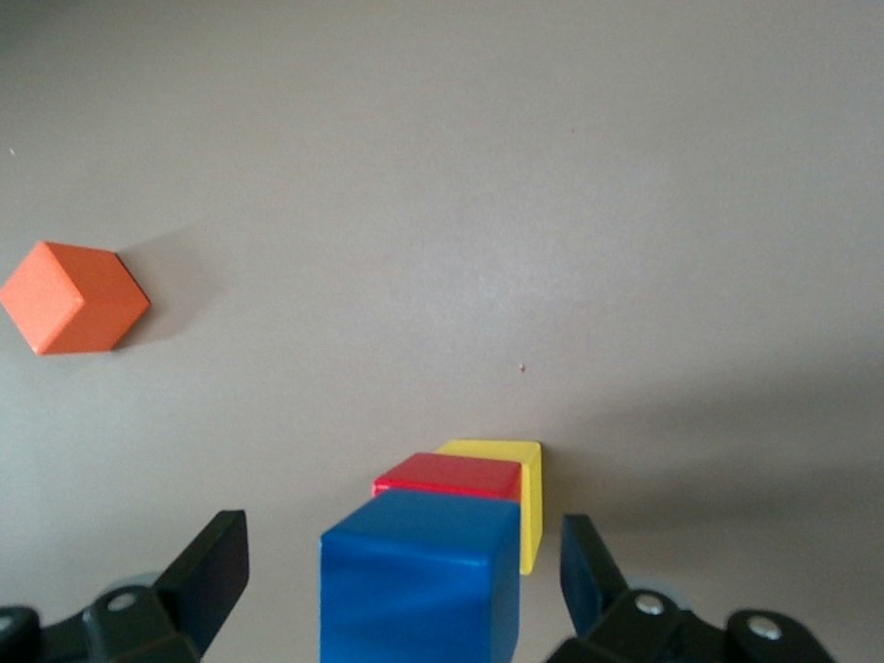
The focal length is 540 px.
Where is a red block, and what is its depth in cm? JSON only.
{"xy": [448, 477], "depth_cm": 20.4}
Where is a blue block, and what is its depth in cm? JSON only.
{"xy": [423, 579], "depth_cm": 13.9}
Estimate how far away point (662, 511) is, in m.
0.264
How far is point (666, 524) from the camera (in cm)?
26.3
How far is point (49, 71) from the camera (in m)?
0.379
